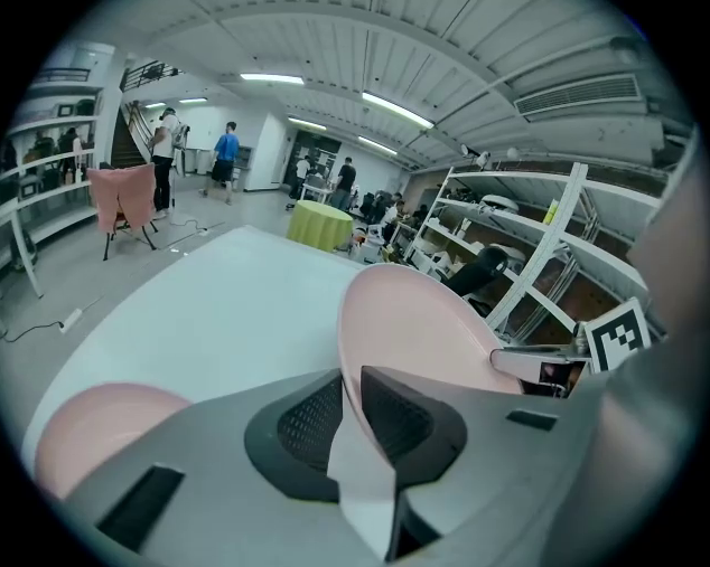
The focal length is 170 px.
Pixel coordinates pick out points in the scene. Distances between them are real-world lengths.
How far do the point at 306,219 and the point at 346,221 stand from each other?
390 mm

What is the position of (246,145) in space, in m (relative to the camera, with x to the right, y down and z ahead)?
(-3.024, -3.866, 3.456)

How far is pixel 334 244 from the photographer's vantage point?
1617 mm

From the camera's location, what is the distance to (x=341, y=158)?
5027mm

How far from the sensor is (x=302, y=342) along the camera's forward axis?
248mm

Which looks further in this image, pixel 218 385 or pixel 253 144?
pixel 253 144

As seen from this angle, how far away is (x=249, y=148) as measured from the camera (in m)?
3.502

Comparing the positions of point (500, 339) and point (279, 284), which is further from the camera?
point (500, 339)

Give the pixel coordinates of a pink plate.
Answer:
(92, 427)

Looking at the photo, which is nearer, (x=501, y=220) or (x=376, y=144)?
(x=501, y=220)

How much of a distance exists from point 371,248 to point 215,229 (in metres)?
2.178

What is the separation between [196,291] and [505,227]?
2420 millimetres

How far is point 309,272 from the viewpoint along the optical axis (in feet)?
1.392

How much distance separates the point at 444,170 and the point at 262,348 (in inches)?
204.72

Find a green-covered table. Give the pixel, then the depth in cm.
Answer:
(319, 224), 146.9 cm

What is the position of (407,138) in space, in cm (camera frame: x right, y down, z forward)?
(139.3, -388.6, 357.7)

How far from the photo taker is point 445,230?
2.017 m

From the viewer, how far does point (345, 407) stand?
18.8cm

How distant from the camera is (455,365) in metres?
0.178
